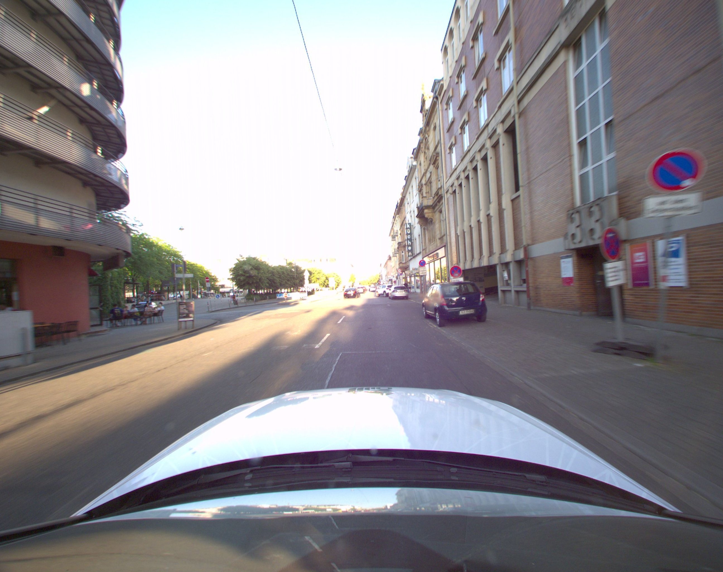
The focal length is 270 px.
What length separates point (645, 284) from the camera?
251 inches

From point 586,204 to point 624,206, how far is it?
0.95 meters

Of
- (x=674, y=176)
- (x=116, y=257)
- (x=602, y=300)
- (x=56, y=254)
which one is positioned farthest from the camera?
(x=116, y=257)

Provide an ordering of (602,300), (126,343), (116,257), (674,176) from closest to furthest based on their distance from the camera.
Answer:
1. (674,176)
2. (602,300)
3. (126,343)
4. (116,257)

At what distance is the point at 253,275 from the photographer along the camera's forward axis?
40.9 meters

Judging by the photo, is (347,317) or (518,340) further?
(347,317)

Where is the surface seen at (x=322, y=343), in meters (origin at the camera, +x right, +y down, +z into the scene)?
(-1.19, 1.57, 7.33)

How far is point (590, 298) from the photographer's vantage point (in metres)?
8.41

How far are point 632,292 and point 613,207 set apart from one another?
218cm

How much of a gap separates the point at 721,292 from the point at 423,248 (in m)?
27.6

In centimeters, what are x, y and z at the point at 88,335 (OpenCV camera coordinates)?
(-1213, 219, 1181)

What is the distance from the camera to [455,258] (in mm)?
20571

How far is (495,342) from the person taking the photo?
21.7ft

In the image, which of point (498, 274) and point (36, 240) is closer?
point (36, 240)

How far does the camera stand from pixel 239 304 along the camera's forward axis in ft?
129

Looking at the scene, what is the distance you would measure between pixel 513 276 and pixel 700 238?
706 centimetres

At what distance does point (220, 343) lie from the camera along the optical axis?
27.8ft

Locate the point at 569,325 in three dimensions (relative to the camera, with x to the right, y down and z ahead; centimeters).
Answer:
(549, 109, 731)

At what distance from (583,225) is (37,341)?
15.3m

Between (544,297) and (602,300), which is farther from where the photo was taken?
(544,297)

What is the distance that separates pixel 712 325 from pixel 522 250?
630cm

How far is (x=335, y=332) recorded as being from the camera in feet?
29.4

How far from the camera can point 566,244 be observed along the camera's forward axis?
854 cm
